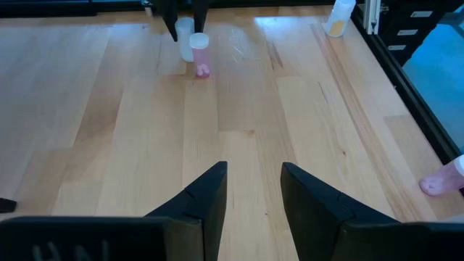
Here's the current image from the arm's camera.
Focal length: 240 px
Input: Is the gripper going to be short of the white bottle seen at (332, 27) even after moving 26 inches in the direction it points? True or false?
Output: False.
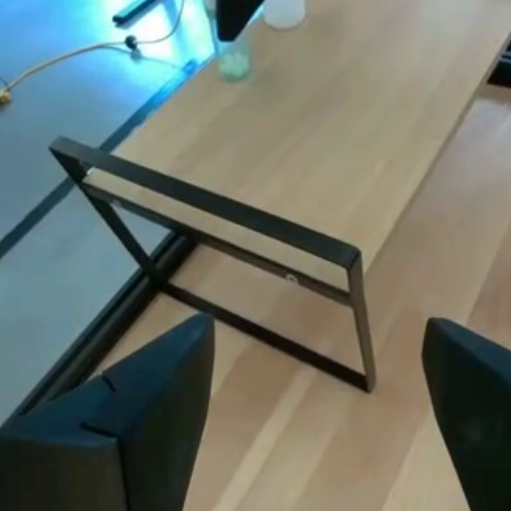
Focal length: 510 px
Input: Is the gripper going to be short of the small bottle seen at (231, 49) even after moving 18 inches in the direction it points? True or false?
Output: False.
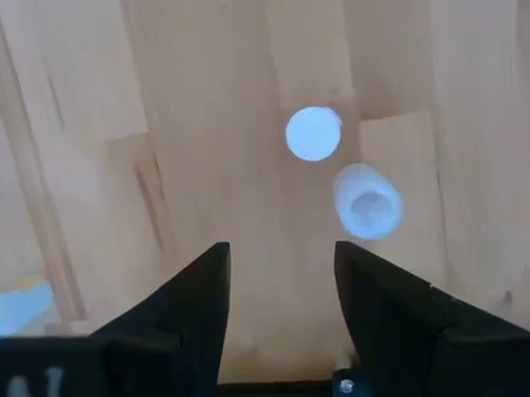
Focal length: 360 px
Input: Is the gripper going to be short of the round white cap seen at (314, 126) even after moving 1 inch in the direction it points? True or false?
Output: True.
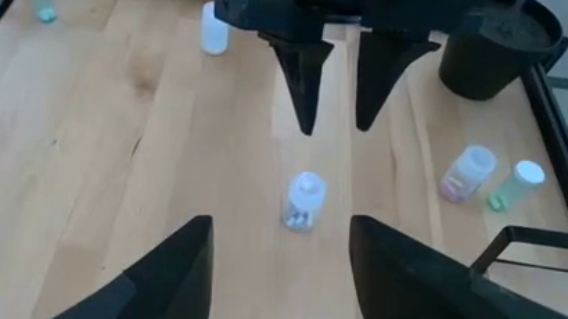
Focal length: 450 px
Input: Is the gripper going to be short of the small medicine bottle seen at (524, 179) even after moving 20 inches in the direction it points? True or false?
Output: False.
